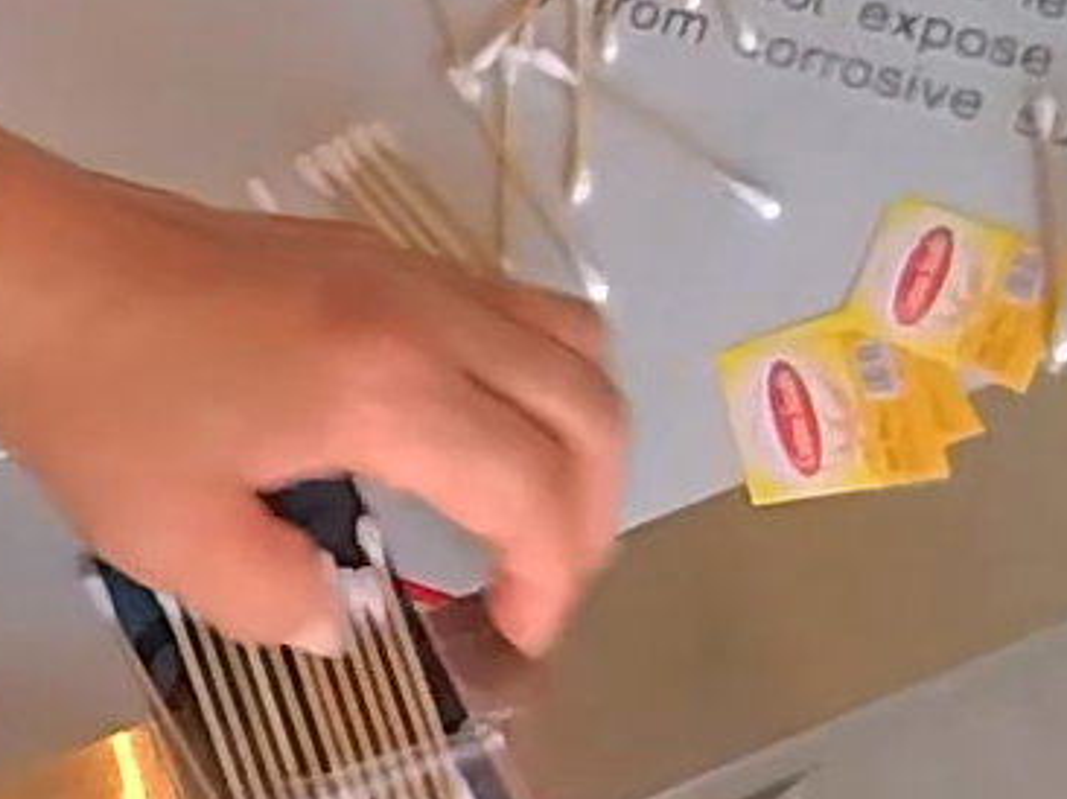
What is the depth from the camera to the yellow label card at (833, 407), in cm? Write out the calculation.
Edge pixels: (729, 425), (963, 384)
Actual size across the view ≈ 5.3 cm
Apparent size = √((963 - 729)² + (425 - 384)²) = 238 px
Focal length ≈ 1630 px
Depth = focal length · actual size / apparent size = 1630 · 5.3 / 238 = 36.3 cm
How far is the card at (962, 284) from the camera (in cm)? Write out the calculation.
Edge pixels: (864, 256), (1050, 329)
Actual size across the view ≈ 4.6 cm
Apparent size = √((1050 - 864)² + (329 - 256)²) = 200 px
Depth = focal length · actual size / apparent size = 1630 · 4.6 / 200 = 37.5 cm
